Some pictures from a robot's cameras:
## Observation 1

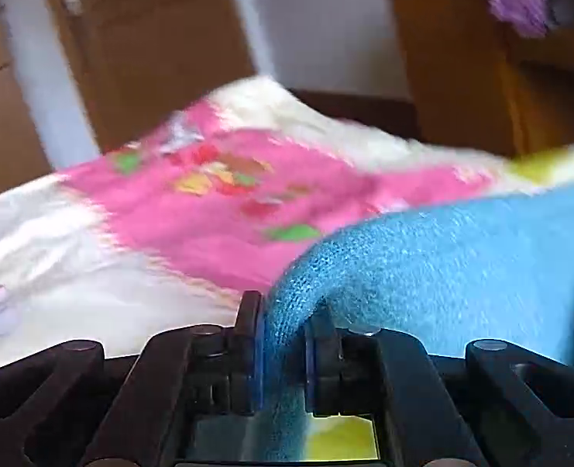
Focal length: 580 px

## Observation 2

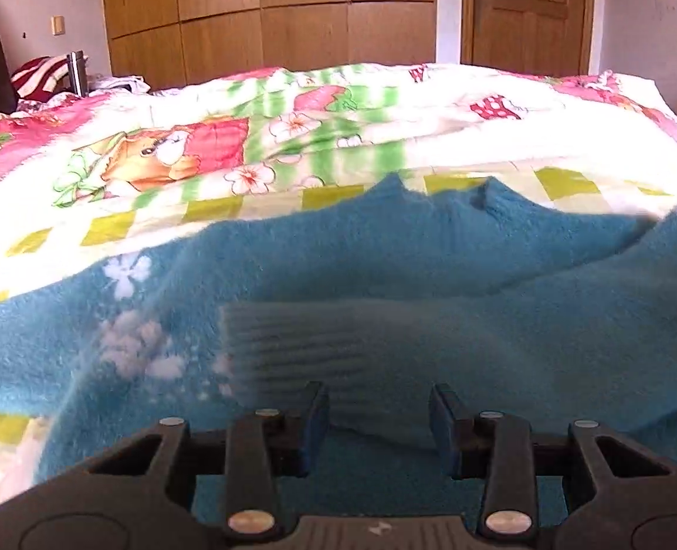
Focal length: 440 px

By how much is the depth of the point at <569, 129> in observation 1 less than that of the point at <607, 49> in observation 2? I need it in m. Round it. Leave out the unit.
1.0
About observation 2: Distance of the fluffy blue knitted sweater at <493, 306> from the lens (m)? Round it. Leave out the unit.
0.2
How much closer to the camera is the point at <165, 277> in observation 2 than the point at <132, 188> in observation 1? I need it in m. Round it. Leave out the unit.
0.5
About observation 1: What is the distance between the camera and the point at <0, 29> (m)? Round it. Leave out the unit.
1.8
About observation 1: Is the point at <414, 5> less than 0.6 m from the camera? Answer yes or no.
No
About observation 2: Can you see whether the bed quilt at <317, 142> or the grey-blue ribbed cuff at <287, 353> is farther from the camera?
bed quilt
